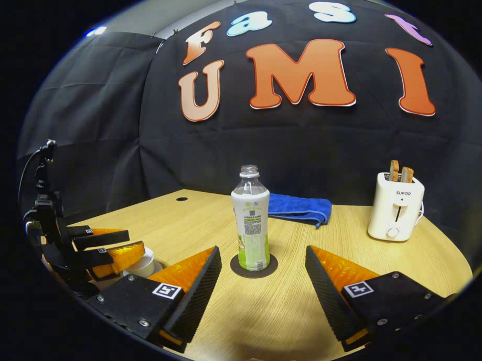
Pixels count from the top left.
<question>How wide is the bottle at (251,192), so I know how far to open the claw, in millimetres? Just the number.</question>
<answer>46</answer>
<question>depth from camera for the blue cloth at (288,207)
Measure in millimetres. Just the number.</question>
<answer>503</answer>
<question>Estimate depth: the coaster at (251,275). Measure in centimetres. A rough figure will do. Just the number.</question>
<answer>26</answer>
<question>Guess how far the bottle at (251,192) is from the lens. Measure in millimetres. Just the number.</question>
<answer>233</answer>
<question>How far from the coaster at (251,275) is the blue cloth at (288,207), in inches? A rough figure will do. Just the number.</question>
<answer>11</answer>
